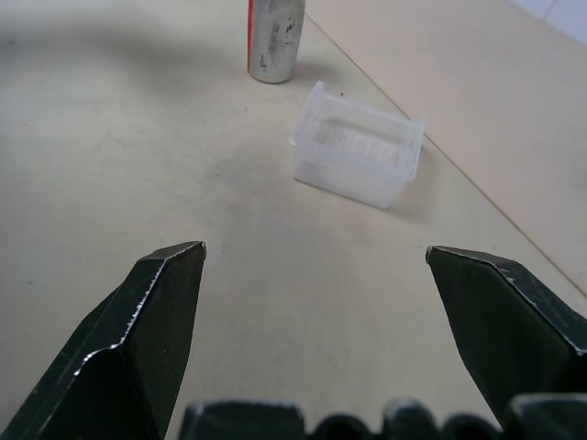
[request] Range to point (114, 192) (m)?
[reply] Depth: 0.243 meters.
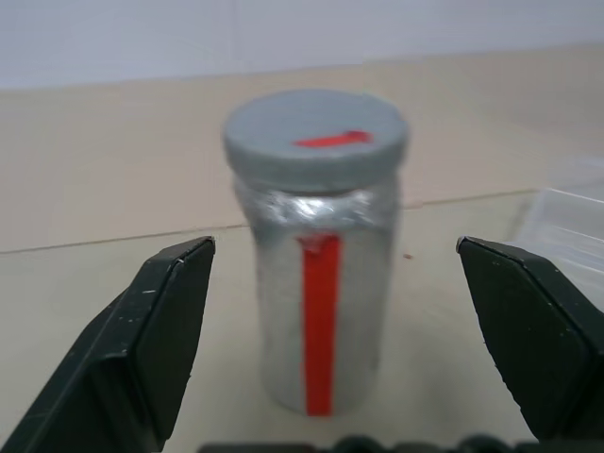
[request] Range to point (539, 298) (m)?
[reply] Depth: 0.069 meters.
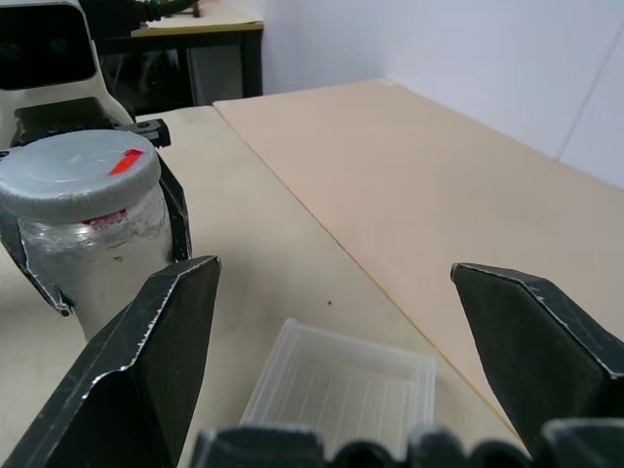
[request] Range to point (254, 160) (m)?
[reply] Depth: 0.536 meters.
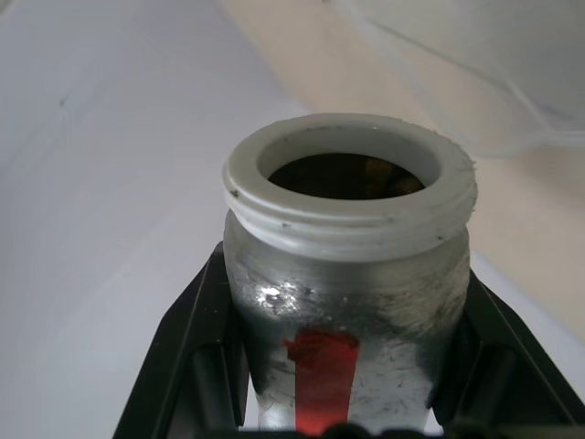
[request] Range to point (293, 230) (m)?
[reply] Depth: 0.052 meters.
